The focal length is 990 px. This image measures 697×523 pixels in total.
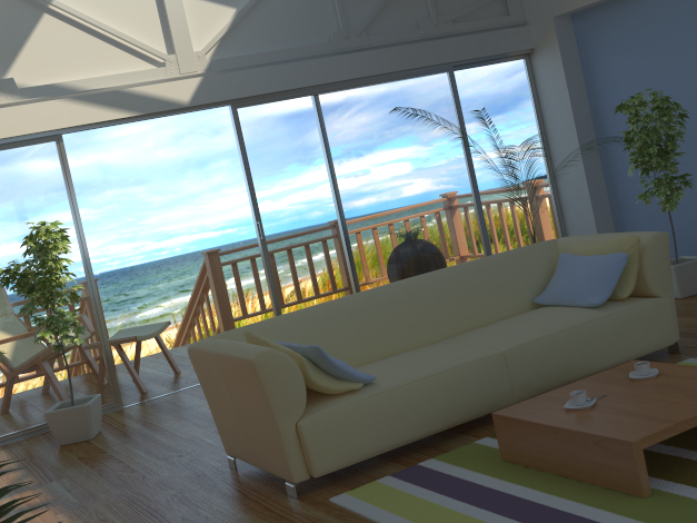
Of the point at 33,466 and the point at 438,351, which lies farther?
the point at 33,466

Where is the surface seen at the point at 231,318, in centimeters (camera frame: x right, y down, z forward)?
(-112, 55, 947)

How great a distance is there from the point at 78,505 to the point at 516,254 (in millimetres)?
2711

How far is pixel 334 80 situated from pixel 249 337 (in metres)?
3.58

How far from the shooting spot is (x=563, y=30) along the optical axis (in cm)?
840

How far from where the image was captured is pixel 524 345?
15.5ft

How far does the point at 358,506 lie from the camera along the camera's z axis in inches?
154

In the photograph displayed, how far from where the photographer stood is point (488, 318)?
5376 mm

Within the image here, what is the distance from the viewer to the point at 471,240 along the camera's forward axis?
27.5 feet

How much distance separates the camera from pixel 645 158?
6482 millimetres

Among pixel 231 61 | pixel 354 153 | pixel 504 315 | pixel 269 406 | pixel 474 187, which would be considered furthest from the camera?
pixel 474 187

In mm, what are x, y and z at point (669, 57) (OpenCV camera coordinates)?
(2493, -1584, 7637)

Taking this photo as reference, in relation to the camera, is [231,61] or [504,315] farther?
[231,61]

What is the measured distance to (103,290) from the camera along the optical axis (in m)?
13.5

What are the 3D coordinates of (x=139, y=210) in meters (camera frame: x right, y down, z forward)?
(-2.91, -0.71, 13.66)

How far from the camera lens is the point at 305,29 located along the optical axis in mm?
7708

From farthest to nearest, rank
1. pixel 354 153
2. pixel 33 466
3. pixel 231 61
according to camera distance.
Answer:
pixel 354 153, pixel 231 61, pixel 33 466

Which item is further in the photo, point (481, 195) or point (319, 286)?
point (481, 195)

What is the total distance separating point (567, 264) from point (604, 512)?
226cm

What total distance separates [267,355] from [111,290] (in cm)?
984

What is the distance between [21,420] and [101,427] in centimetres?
65

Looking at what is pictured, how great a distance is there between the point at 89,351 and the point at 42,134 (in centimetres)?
154

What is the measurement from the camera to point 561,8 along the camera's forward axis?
8237mm
